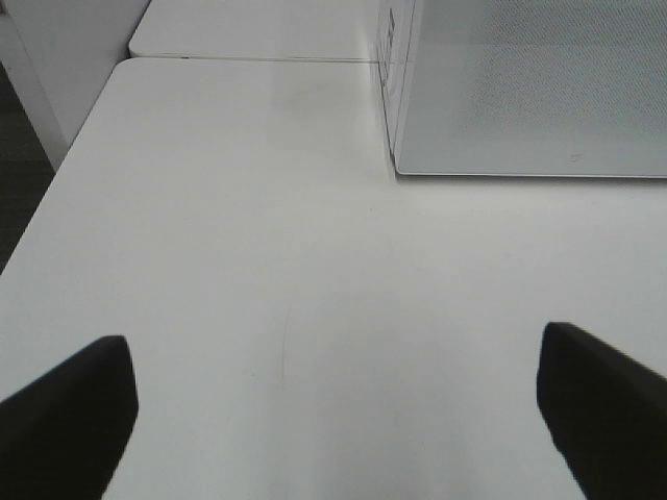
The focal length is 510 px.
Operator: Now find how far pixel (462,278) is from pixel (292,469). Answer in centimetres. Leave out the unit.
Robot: 21.1
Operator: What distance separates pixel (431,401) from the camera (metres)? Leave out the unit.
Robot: 0.373
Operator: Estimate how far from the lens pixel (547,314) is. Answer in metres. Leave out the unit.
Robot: 0.427
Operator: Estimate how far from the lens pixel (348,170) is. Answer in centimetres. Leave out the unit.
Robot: 54.5
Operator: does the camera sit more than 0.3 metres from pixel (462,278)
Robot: Yes
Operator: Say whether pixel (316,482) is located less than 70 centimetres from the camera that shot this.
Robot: Yes
